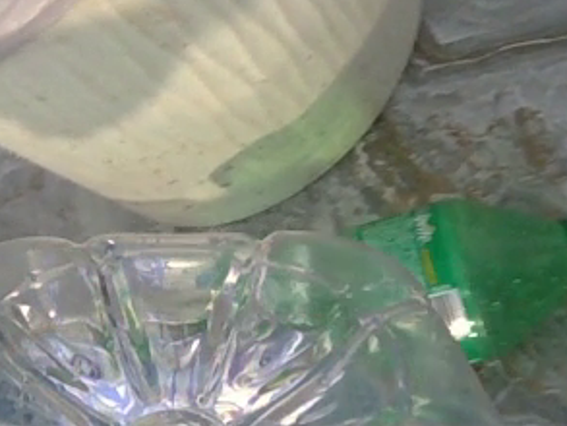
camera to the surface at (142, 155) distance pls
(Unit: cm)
It's about 32.9 centimeters away.

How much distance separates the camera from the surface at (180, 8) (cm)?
About 26.8 centimeters from the camera.

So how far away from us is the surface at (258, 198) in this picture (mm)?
Around 379 millimeters.

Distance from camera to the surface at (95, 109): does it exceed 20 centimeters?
yes

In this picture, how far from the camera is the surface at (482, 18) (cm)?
I'd estimate 37.7 centimeters.

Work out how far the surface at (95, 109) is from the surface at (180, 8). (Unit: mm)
Straight line: 54 millimeters.

